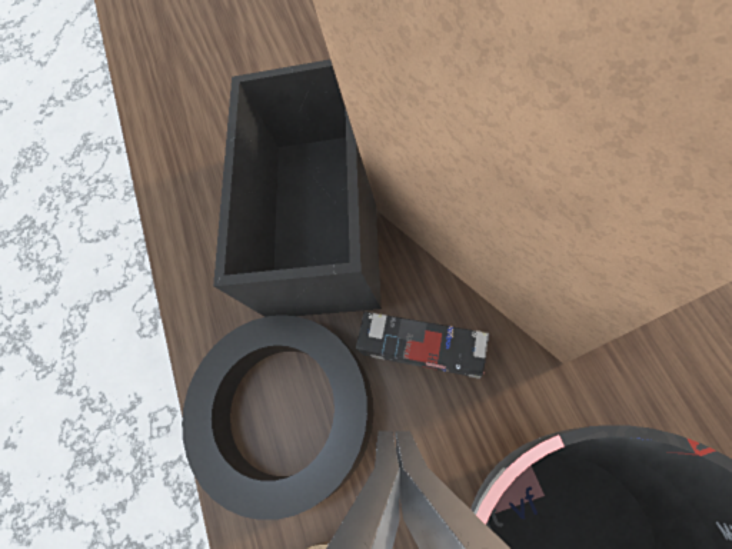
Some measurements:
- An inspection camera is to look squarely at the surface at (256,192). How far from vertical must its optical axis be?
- 90°
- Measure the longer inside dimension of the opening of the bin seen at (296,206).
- 5 inches
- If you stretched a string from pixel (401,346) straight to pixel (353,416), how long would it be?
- 2 inches
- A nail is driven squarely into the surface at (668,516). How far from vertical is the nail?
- 80°
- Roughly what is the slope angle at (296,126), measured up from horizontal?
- 90°
